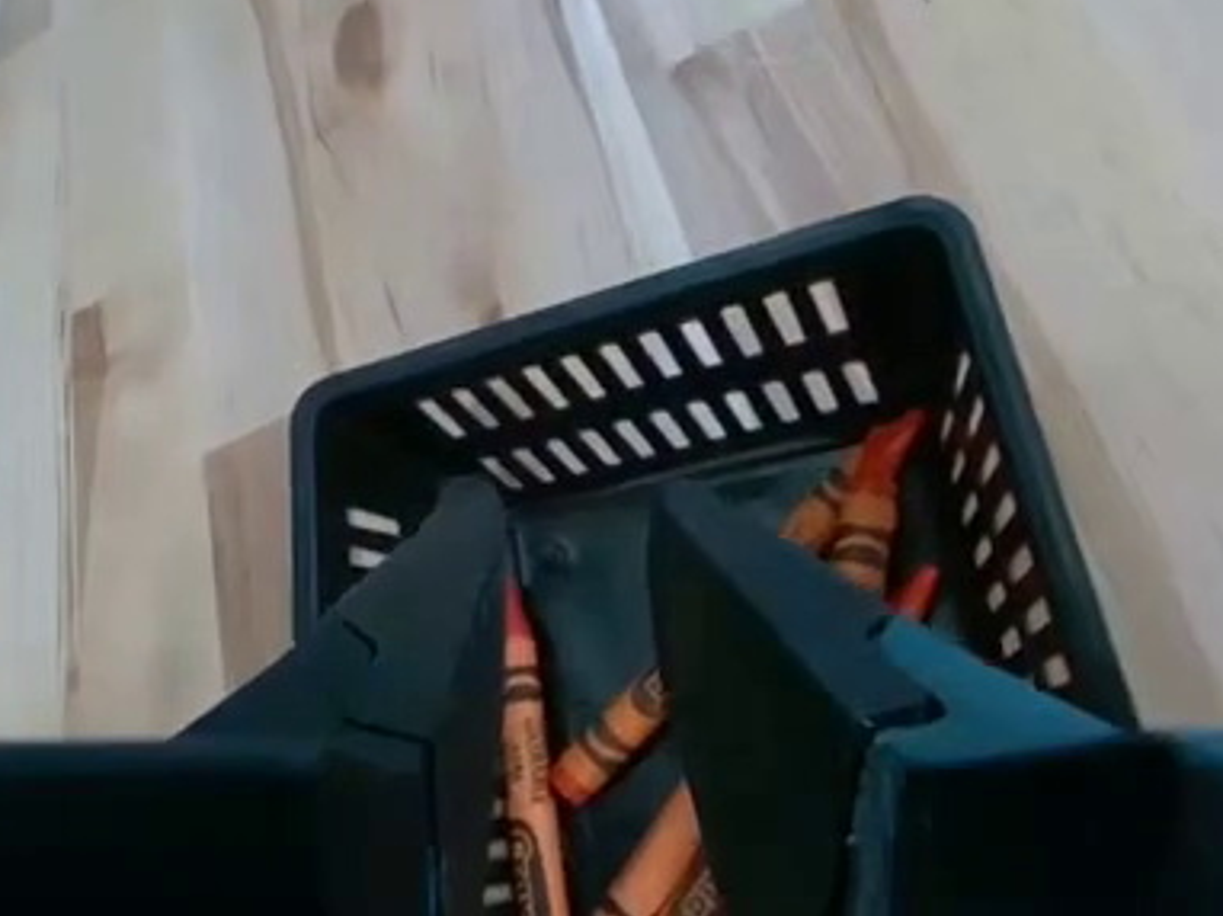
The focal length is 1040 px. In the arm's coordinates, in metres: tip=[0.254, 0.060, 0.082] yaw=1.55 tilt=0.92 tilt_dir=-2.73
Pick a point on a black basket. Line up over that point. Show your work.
Black basket: at (760, 350)
Going straight down, the gripper lands at: (805, 650)
Gap right in the picture ≈ 0.006 m (measured parallel to the ground, though from here the point appears left of the landing spot)
Gap up in the picture ≈ 0.043 m
Picture right, in the arm's axes = (cos(yaw), sin(yaw)) = (cos(1.55), sin(1.55)) = (0.021, 1.000)
Picture up, in the arm's axes = (-sin(yaw), cos(yaw)) = (-1.000, 0.021)
Move = gap right × picture right + gap up × picture up = 0.006 × (0.021, 1.000) + 0.043 × (-1.000, 0.021) = (-0.043, 0.007) m
New position = tip + move = (0.254, 0.060) + (-0.043, 0.007) = (0.211, 0.067) m
Distance to move = √((-0.043)² + 0.007²) = 0.044 m
Lined up already (within 0.02 m)? 0.044 ≥ 0.02, so no
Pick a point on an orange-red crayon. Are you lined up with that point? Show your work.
Orange-red crayon: at (616, 735)
Going straight down, the gripper lands at: (805, 650)
Gap right in the picture ≈ -0.031 m
Gap up in the picture ≈ -0.014 m
Picture right, in the arm's axes = (cos(yaw), sin(yaw)) = (cos(1.55), sin(1.55)) = (0.021, 1.000)
Picture up, in the arm's axes = (-sin(yaw), cos(yaw)) = (-1.000, 0.021)
Move = gap right × picture right + gap up × picture up = -0.031 × (0.021, 1.000) + (-0.014) × (-1.000, 0.021) = (0.013, -0.031) m
New position = tip + move = (0.254, 0.060) + (0.013, -0.031) = (0.267, 0.029) m
Distance to move = √(0.013² + (-0.031)²) = 0.034 m
Lined up (within 0.02 m)? 0.034 ≥ 0.02, so no
